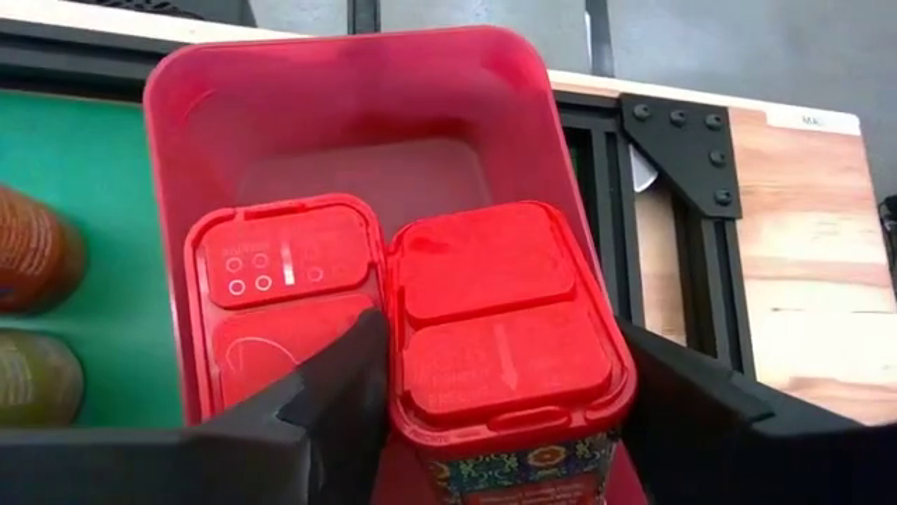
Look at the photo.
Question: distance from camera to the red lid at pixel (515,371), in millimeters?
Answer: approximately 83 mm

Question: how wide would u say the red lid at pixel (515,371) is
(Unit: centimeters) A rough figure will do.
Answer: approximately 4 cm

